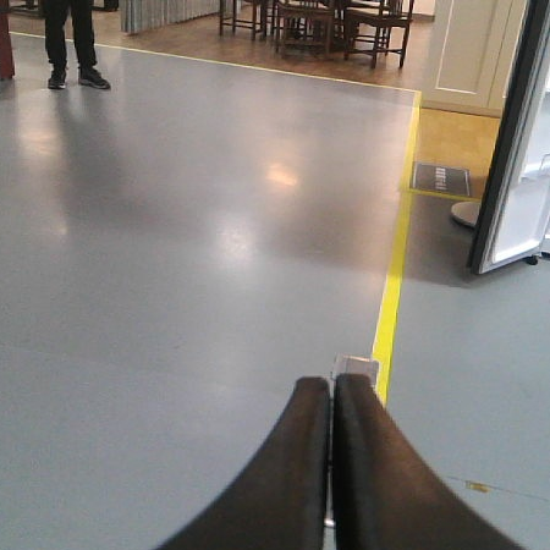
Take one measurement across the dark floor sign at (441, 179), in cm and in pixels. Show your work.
Actual size ~ 27.4 cm
Opposite edges: (413, 175), (468, 183)
Size in pixels = sqrt((468 - 413)**2 + (183 - 175)**2) = 56 px
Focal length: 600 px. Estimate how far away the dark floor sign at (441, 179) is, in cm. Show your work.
Distance from the camera = focal length * actual size / size in pixels = 600 * 27.4 / 56 = 293.6 cm
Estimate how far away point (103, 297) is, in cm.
180.6
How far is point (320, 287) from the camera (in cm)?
197.6
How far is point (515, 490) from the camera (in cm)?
129.4
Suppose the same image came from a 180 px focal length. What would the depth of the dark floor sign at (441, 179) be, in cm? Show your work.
Distance from the camera = focal length * actual size / size in pixels = 180 * 27.4 / 56 = 88.1 cm
